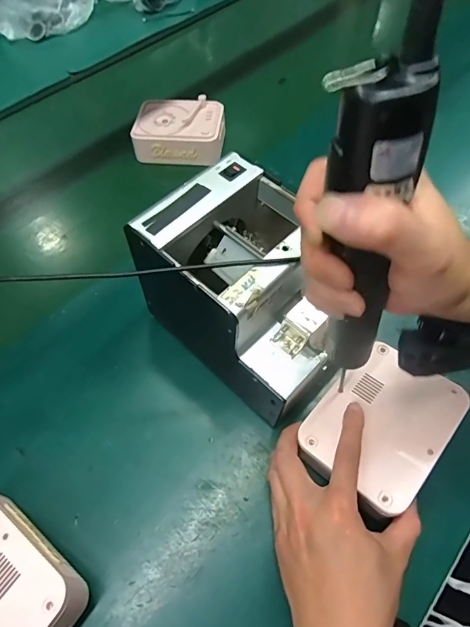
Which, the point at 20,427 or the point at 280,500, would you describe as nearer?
the point at 280,500

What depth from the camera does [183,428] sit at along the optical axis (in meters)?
0.388

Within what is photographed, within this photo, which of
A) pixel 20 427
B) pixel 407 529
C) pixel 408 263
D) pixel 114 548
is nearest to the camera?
pixel 408 263

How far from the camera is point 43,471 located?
0.365 metres

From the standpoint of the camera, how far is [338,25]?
0.876 metres

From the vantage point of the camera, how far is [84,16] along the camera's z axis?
822mm

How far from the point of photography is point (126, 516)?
35.0 centimetres

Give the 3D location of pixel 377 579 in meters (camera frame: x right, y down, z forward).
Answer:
(0.093, 0.173, 0.264)

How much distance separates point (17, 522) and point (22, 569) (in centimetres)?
3.6

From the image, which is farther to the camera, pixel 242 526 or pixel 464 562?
pixel 464 562

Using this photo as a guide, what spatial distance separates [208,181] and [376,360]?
21.8 cm

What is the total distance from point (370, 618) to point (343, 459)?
0.097 metres

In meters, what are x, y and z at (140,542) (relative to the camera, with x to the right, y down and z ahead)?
(-0.079, 0.192, 0.341)

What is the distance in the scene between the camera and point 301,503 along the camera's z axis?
0.986 ft

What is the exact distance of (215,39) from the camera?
3.284 ft

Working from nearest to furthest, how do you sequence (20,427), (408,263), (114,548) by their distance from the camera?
(408,263) → (114,548) → (20,427)

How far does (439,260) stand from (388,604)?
0.224 m

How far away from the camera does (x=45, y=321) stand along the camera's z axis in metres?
0.450

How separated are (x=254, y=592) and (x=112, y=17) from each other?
39.78 inches

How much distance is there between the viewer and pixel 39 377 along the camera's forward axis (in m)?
0.419

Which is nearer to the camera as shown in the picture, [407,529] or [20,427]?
[407,529]

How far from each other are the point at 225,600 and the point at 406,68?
368 mm

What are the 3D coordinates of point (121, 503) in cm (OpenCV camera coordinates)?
(-9.9, 16.6, 35.5)
